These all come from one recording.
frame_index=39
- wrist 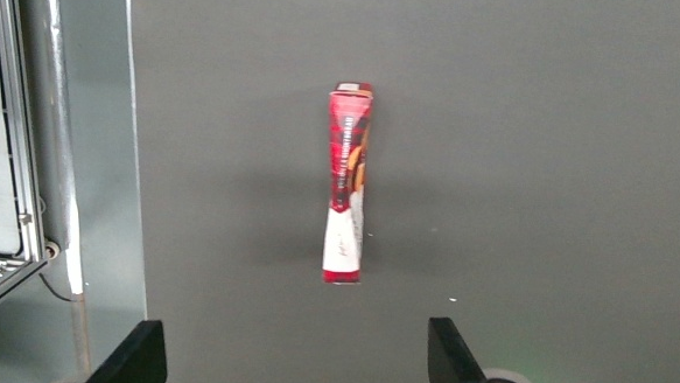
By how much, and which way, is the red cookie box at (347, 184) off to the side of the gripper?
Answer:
3.5 cm to the right
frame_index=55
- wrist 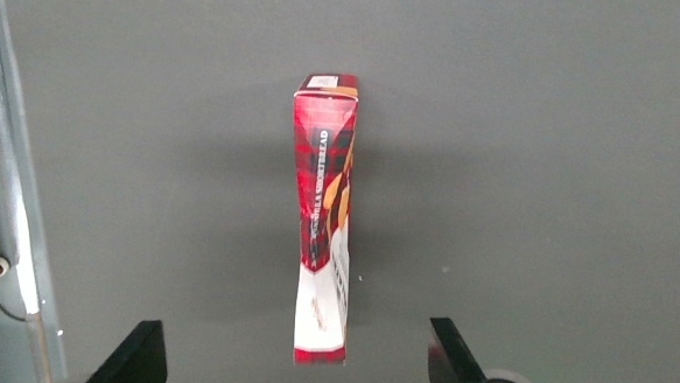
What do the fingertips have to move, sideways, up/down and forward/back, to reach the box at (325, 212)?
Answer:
1.3 cm to the right, 0.4 cm up, 14.8 cm forward
